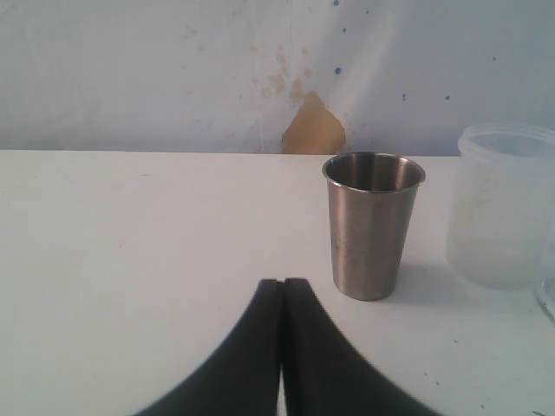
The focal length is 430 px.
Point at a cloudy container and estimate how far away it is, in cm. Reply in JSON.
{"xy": [502, 204], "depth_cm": 37.2}
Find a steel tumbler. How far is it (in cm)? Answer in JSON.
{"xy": [373, 226], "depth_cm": 35.4}
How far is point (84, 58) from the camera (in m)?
0.690
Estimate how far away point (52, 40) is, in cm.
67.8
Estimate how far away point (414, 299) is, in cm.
40.6
